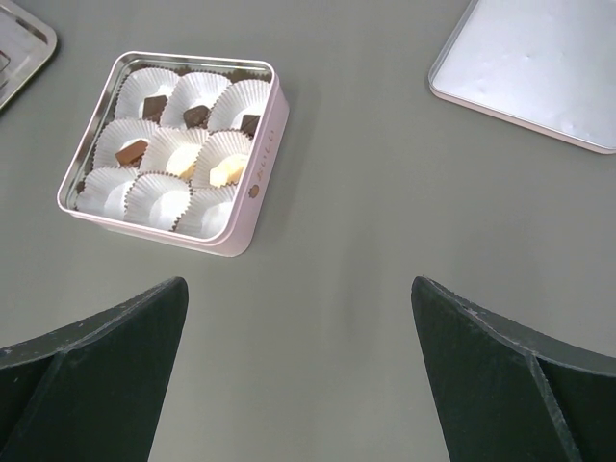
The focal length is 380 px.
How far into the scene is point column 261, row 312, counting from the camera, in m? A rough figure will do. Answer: 0.34 metres, roughly.
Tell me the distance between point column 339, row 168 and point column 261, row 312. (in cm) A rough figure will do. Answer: Somewhere around 15 centimetres.
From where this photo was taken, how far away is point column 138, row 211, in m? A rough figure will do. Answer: Roughly 0.37 metres.
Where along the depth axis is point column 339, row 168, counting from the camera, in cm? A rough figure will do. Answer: It's roughly 36 centimetres from the lens.
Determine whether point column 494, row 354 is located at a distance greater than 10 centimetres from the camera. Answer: no
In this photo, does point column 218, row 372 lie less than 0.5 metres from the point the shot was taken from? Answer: yes
